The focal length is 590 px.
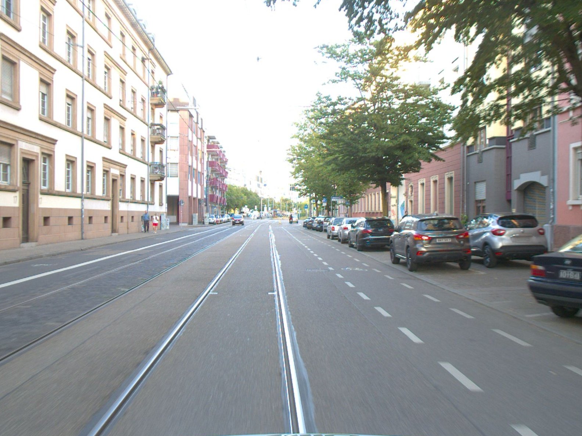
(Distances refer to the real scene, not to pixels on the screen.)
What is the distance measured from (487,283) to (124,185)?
33230 mm

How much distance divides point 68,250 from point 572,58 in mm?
20196

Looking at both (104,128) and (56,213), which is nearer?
(56,213)

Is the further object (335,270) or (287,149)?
(287,149)

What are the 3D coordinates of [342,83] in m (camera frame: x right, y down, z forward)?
(2.78, -6.86, 31.82)

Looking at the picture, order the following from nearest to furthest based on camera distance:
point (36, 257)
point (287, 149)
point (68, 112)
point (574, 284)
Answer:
point (574, 284) < point (36, 257) < point (68, 112) < point (287, 149)

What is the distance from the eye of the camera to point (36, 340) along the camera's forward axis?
7.16 meters

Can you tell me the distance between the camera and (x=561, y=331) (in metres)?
8.40

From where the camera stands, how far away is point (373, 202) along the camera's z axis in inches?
2436

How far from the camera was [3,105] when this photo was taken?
22.9 meters

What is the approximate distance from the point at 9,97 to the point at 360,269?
1588cm

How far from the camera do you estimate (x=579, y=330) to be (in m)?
8.44

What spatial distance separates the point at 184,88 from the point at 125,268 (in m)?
65.6

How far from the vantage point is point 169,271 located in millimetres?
16067

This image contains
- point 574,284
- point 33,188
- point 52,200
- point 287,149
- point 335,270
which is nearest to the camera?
point 574,284

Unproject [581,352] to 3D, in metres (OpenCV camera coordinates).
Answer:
(3.47, 1.54, 7.16)

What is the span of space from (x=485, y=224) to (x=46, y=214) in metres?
19.5

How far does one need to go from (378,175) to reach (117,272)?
17304 millimetres

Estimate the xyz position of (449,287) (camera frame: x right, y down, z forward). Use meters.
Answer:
(3.65, 1.52, 13.71)

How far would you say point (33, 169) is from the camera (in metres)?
26.2

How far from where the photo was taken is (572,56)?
11.2 metres

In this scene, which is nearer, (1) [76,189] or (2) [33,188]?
(2) [33,188]

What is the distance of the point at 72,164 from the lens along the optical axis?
31.6 m
